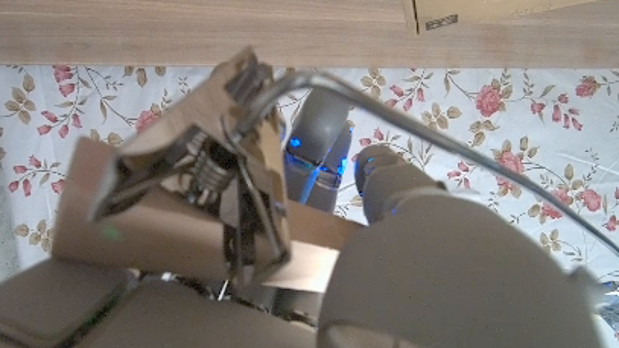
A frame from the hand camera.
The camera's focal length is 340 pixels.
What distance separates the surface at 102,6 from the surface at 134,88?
0.219 metres
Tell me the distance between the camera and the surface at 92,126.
0.540 metres
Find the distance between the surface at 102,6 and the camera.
0.350 metres
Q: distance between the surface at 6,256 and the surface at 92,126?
0.346 metres
